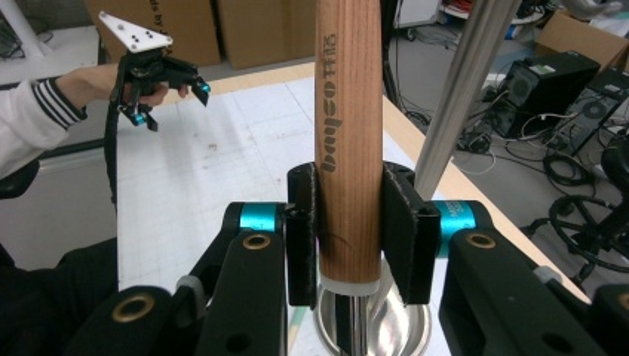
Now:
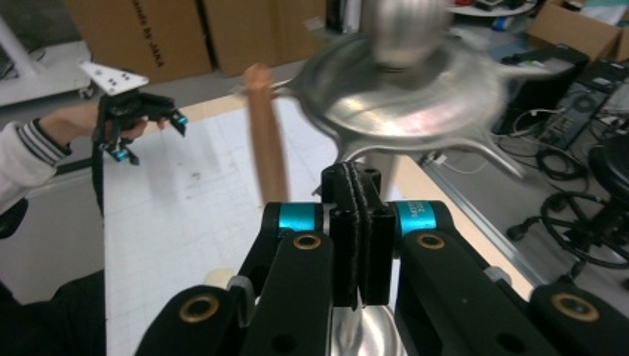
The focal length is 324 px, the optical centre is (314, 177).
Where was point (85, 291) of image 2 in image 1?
[91, 258]
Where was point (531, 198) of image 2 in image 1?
[538, 200]
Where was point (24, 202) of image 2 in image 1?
[34, 166]
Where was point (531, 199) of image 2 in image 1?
[538, 202]
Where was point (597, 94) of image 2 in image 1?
[607, 100]
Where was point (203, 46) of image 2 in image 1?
[213, 37]
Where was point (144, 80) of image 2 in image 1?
[168, 40]
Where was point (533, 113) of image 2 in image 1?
[542, 117]
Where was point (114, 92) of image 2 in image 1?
[137, 49]
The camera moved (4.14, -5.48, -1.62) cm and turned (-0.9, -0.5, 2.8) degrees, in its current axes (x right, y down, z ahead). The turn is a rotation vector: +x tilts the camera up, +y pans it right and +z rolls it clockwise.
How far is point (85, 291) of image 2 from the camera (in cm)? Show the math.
In image 1: (91, 258)
Lens distortion: small
Without the rotation = (91, 258) rotated by (0.9, 0.5, -2.8) degrees = (100, 263)
Parallax in y = 263 - 291 = -28 px
Pixels from centre = 263 - 177 = 86 px
Depth = (focal length * move down - pixels from centre * move ahead) / parallax = (324 * (-5.48) - 86 * (-1.62)) / (-28) = (-1775.52 - (-139.32)) / (-28) = -1636.2 / (-28) = 58.4 cm
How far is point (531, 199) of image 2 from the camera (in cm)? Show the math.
In image 1: (538, 202)
Lens distortion: small
Without the rotation = (538, 202) rotated by (0.9, 0.5, -2.8) degrees = (543, 186)
Parallax in y = 186 - 199 = -13 px
Pixels from centre = 186 - 177 = 9 px
Depth = (focal length * move down - pixels from centre * move ahead) / parallax = (324 * (-5.48) - 9 * (-1.62)) / (-13) = (-1775.52 - (-14.58)) / (-13) = -1760.94 / (-13) = 135.5 cm
